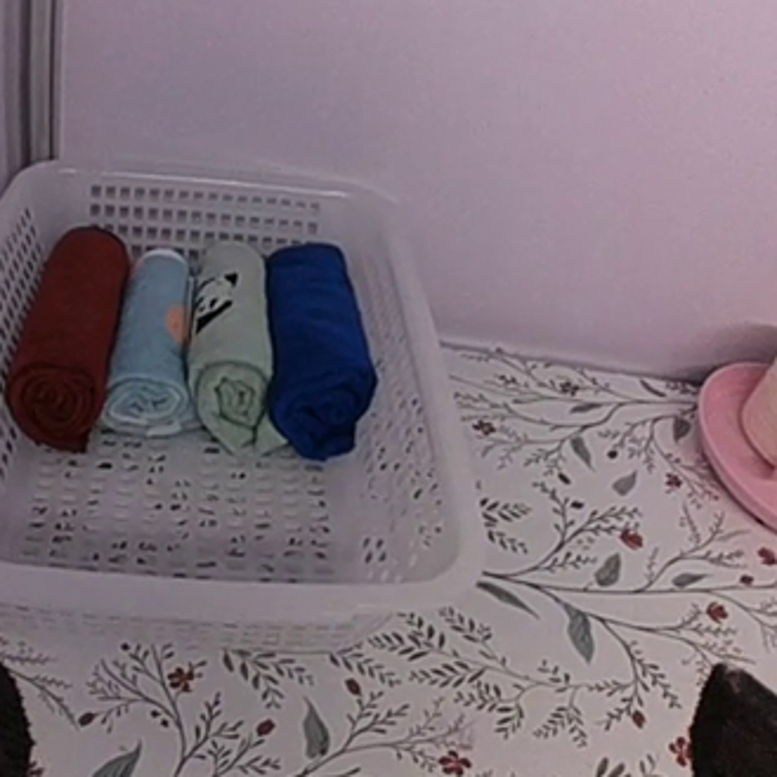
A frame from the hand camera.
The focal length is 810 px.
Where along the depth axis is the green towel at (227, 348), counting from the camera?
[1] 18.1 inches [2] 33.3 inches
[1]
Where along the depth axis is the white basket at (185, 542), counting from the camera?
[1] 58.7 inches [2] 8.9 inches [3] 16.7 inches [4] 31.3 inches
[3]
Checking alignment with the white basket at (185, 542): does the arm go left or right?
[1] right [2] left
[2]
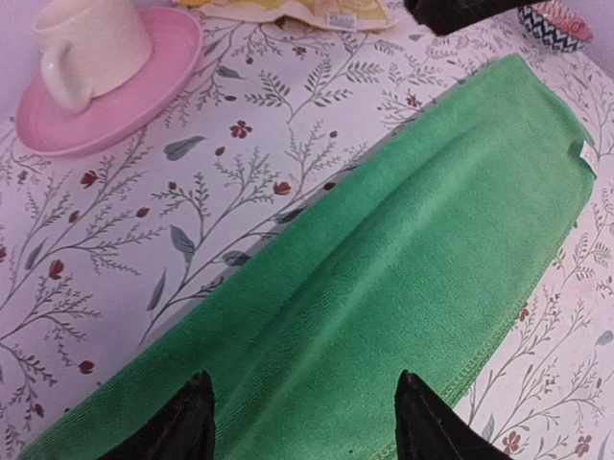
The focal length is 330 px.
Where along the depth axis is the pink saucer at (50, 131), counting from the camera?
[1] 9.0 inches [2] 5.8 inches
[1]
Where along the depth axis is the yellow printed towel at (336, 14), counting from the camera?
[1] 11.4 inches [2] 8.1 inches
[1]
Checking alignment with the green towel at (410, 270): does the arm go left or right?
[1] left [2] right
[2]
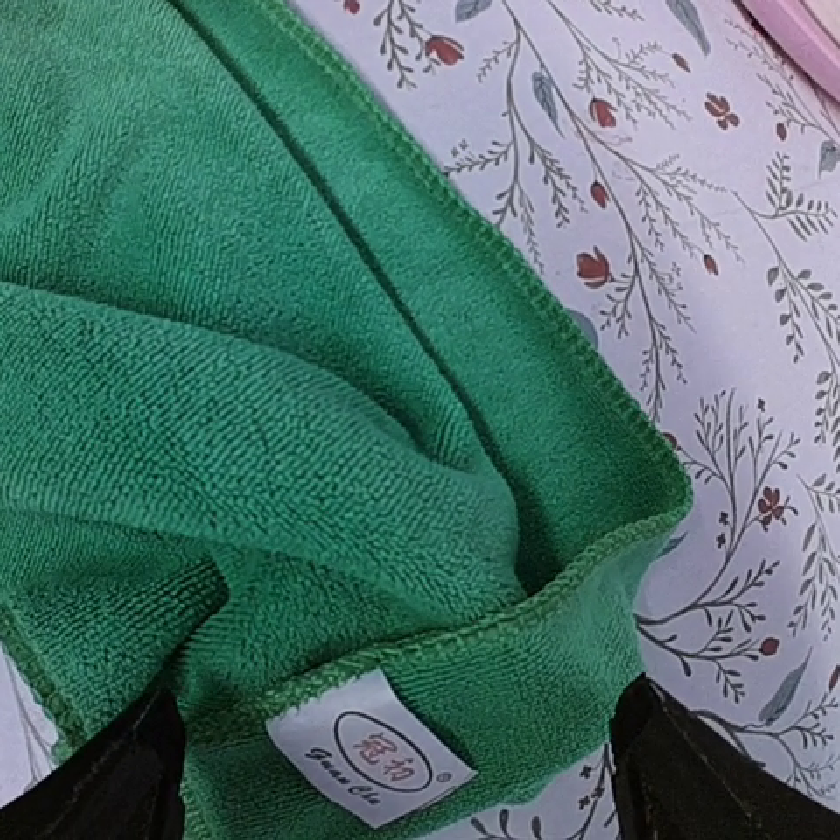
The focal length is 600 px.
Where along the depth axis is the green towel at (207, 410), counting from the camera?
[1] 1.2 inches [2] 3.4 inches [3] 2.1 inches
[2]
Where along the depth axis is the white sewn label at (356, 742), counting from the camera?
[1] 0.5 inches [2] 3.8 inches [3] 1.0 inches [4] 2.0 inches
[2]
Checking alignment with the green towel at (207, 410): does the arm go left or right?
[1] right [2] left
[2]
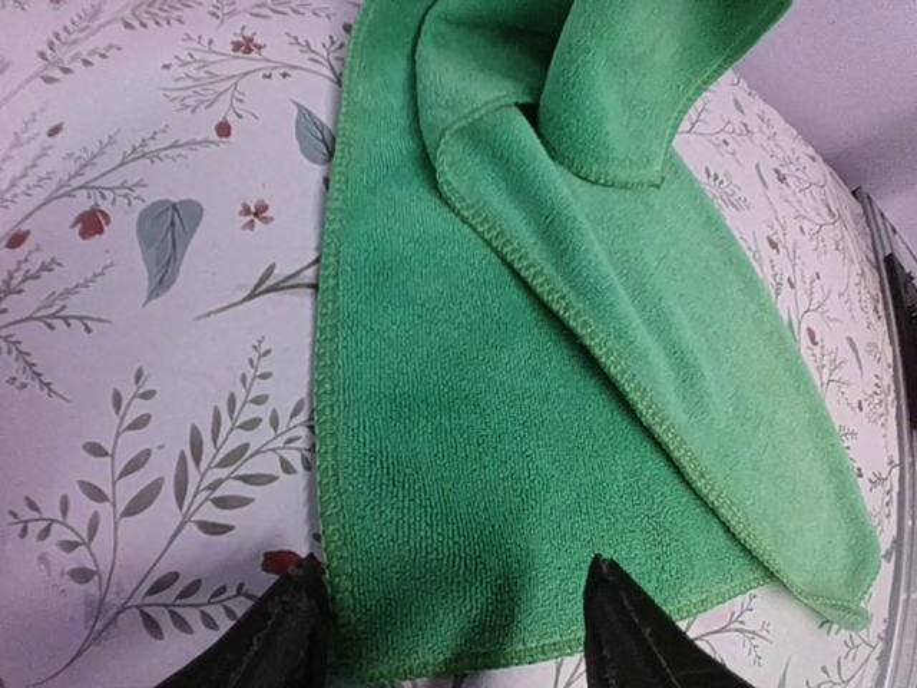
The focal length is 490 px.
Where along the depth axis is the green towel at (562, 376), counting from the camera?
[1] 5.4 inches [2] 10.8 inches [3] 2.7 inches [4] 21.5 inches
[1]
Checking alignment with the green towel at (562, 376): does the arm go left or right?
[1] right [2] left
[1]
